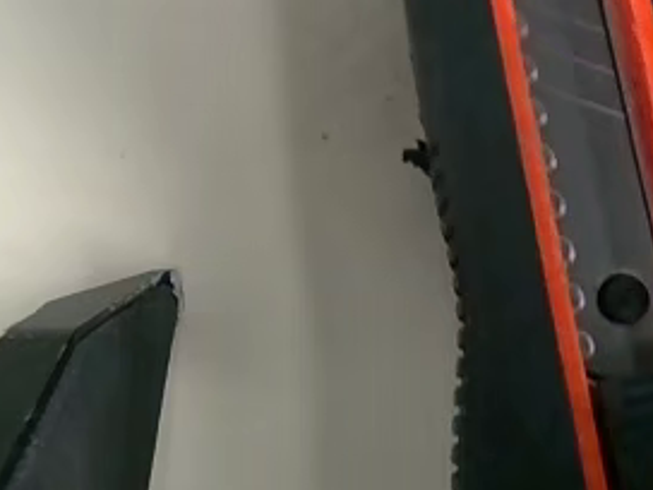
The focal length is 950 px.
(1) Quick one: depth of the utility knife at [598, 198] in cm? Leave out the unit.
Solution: 9.0
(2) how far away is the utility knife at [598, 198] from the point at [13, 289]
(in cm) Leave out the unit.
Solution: 6.2
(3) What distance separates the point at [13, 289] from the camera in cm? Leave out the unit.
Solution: 10.4
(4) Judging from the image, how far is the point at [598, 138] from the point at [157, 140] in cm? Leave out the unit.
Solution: 4.7
